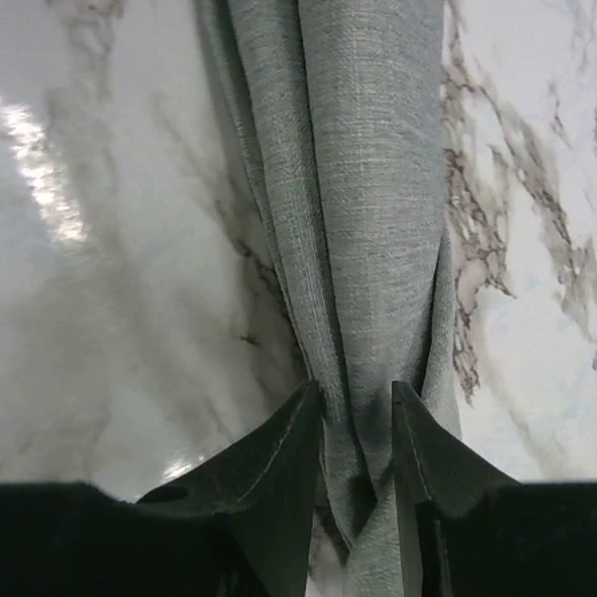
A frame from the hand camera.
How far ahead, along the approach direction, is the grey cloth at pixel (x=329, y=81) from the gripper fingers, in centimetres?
~7 cm
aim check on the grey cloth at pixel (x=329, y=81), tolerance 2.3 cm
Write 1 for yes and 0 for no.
0
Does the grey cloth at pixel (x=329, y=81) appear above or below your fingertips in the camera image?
above
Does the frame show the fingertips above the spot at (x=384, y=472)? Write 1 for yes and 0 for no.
1
